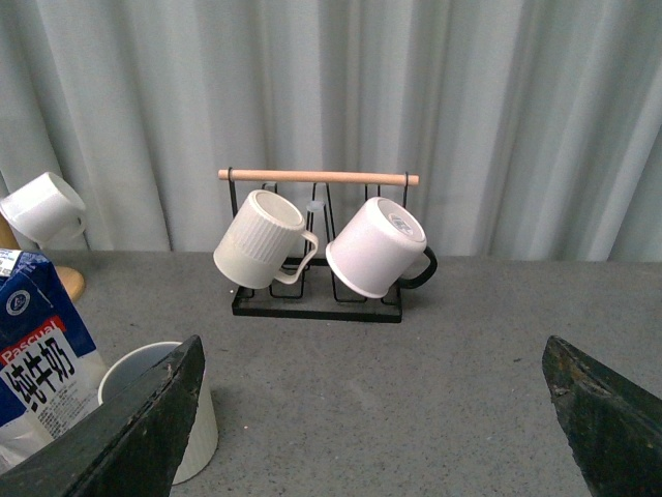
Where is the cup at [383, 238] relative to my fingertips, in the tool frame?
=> Right 47 millimetres / down 140 millimetres / forward 319 millimetres.
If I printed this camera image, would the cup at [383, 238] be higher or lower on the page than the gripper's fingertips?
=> Higher.
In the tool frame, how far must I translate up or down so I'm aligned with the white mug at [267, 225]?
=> Down 133 millimetres.
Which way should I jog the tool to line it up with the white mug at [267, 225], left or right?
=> Left.
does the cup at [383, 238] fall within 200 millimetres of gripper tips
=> No
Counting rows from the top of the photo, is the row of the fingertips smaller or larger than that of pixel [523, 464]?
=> Smaller.
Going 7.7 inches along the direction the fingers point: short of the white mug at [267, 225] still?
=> Yes
